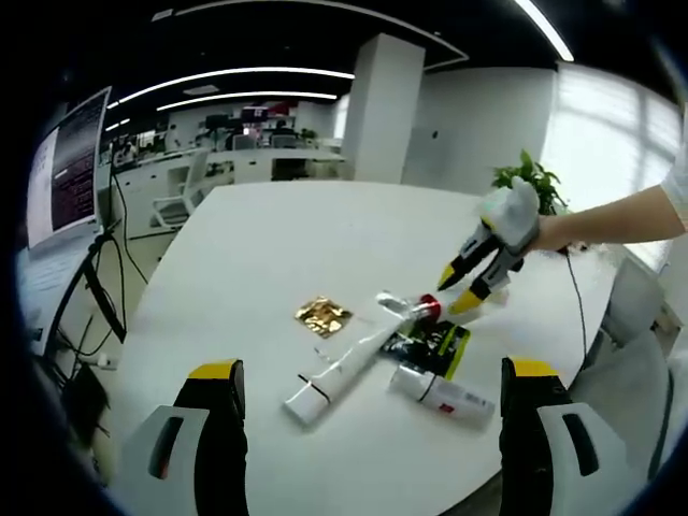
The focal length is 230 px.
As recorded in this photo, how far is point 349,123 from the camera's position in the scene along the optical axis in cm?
255.6

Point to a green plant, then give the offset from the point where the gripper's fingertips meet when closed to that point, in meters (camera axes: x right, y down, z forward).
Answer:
[529, 176], offset (0.778, -0.469, 0.692)

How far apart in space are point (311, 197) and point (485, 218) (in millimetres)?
680

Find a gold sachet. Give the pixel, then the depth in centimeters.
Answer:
(324, 316), 31.2 centimeters

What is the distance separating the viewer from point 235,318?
0.275m

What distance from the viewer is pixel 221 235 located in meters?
0.465

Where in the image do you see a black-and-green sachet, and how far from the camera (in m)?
[431,345], 0.286 m

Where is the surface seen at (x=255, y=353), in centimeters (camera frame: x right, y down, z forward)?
(-13.4, 10.7, 23.7)

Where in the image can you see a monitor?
(67,168)

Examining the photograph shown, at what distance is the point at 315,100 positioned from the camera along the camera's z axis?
15.794 ft

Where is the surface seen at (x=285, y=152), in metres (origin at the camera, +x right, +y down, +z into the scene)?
(-0.994, -1.387, 2.427)

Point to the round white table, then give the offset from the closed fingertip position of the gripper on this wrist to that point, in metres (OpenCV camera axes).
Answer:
(324,238), offset (-0.095, -0.113, 0.397)

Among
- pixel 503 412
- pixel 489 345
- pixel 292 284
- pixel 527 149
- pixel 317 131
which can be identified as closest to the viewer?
pixel 503 412

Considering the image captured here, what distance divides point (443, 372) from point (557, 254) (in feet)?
3.036

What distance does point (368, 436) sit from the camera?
175 mm

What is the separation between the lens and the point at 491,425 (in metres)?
0.184

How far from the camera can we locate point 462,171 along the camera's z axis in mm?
2587

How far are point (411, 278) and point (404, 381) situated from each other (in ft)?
0.768

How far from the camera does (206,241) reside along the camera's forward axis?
433 mm

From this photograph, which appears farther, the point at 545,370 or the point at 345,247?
the point at 345,247

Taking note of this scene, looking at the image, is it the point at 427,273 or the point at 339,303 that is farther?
the point at 427,273

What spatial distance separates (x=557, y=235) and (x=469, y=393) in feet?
0.766

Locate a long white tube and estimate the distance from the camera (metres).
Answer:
(338,373), 0.208 metres
